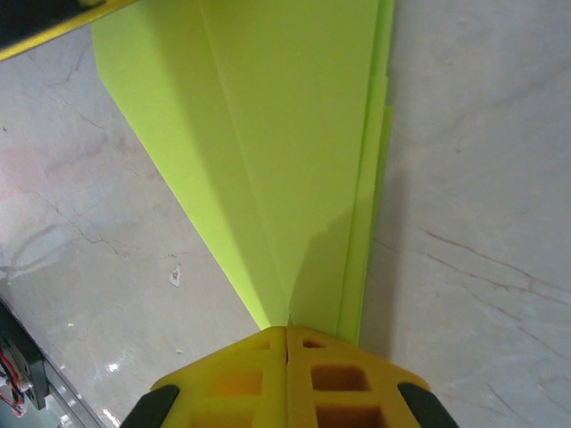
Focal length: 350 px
Say which is nearer to the lens: pixel (84, 97) or pixel (211, 47).
pixel (211, 47)
How long would a straight line from pixel (339, 65) to pixel (211, 47) be?
0.032 metres
Am I right that pixel (84, 107) is closer to the camera than pixel (271, 122), or not?
no
What's the distance between pixel (84, 97) and pixel (271, 122)?
0.086 metres
0.099 metres: is pixel (17, 164) farther than that from the camera?
yes
Estimate the camera's range to pixel (339, 65).
0.061 metres
